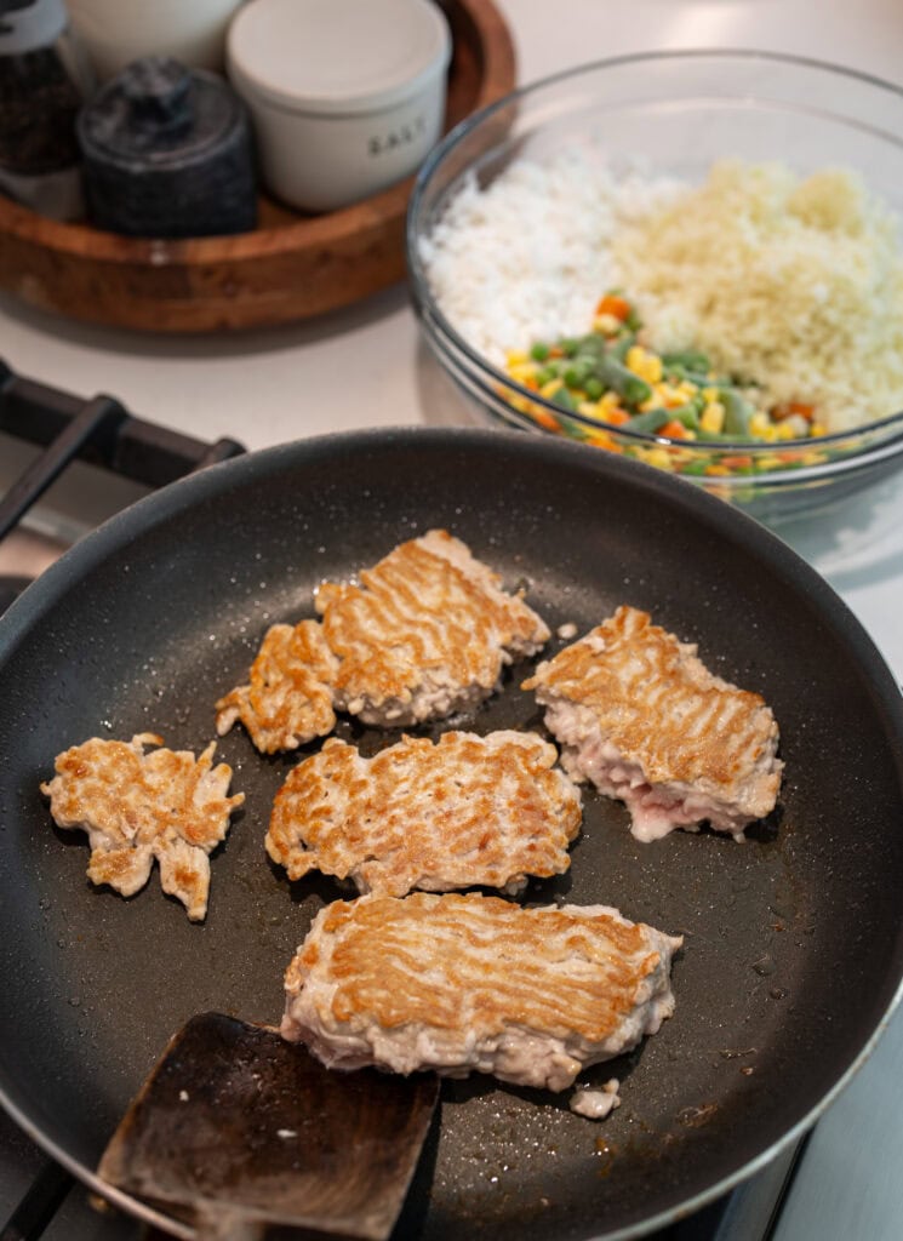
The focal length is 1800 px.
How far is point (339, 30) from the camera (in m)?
0.751
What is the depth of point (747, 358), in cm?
73.4
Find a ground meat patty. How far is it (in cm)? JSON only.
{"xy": [475, 985], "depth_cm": 56.3}
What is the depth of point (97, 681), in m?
0.640
